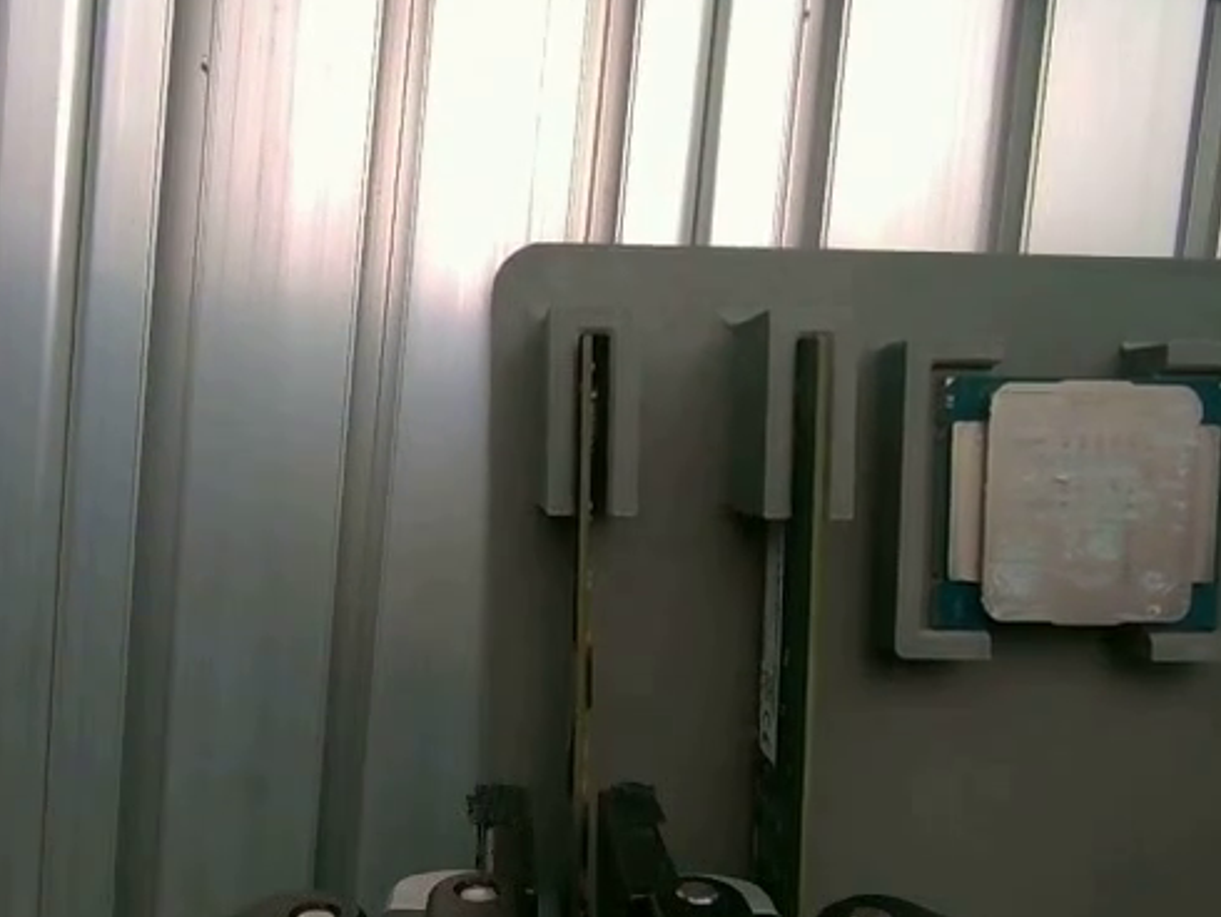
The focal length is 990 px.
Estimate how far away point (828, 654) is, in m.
0.18
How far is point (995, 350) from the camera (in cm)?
17.2
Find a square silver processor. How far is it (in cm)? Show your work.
Pixel: (1100, 464)
Edges: (1100, 382), (1100, 624)
Span in pixels = 624 - 382 = 242 px
Real span: about 4.3 cm
Distance from the camera = focal length * real span / span in pixels = 990 * 4.3 / 242 = 17.6 cm
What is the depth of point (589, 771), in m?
0.18
